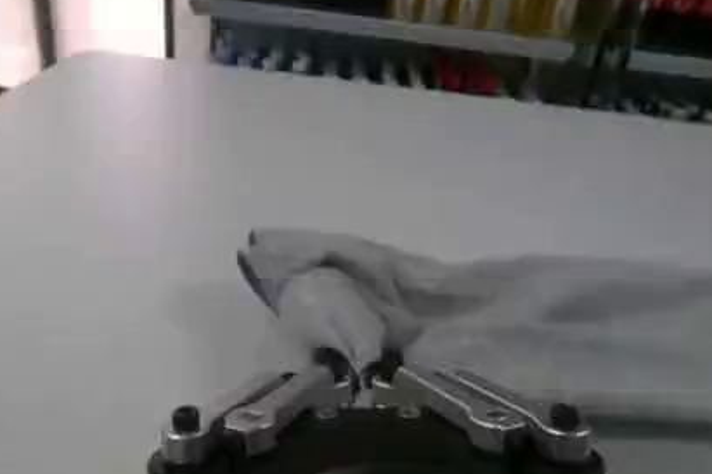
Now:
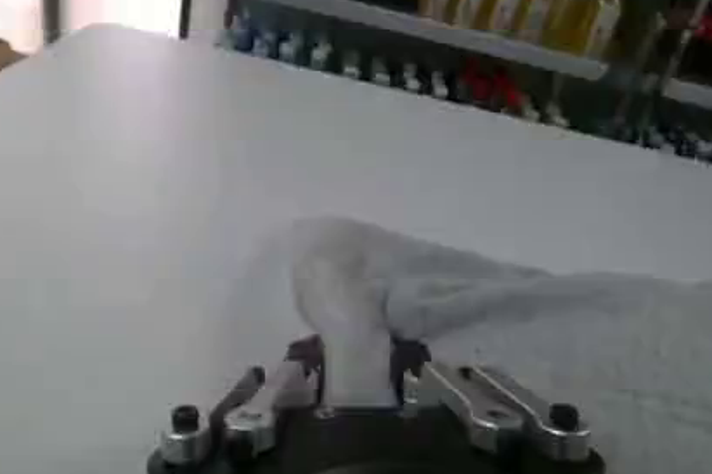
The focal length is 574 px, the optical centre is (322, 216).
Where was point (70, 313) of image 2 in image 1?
[70, 263]
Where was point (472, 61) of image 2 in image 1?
[449, 56]
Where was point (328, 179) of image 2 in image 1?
[285, 156]
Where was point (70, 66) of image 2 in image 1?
[59, 93]
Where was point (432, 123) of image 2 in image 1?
[383, 106]
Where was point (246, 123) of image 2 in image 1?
[215, 120]
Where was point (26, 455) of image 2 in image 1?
[43, 351]
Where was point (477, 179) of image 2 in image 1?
[419, 146]
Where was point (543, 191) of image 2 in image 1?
[479, 151]
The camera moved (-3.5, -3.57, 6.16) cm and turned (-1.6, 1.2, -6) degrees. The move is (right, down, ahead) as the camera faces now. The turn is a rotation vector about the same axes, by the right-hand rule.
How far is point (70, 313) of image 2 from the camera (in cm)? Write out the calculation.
Same point in image 1: (70, 263)
Lens distortion: small
Without the rotation = (70, 263) rotated by (1.6, -1.2, 6) degrees = (53, 220)
Disparity in y = 220 - 313 = -93 px
Pixels from centre = 220 - 216 = 4 px
Depth = (focal length * move down - pixels from centre * move ahead) / disparity = (574 * (-3.57) - 4 * 6.16) / (-93) = (-2049.18 - 24.64) / (-93) = -2073.82 / (-93) = 22.3 cm
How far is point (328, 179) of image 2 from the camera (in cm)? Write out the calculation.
Same point in image 1: (285, 156)
Lens distortion: small
Without the rotation = (285, 156) rotated by (1.6, -1.2, 6) degrees = (280, 135)
Disparity in x = 280 - 328 = -48 px
Pixels from centre = 280 - 322 = -42 px
Depth = (focal length * move right - pixels from centre * move ahead) / disparity = (574 * (-3.5) - (-42) * 6.16) / (-48) = (-2009 - (-258.72)) / (-48) = -1750.28 / (-48) = 36.5 cm
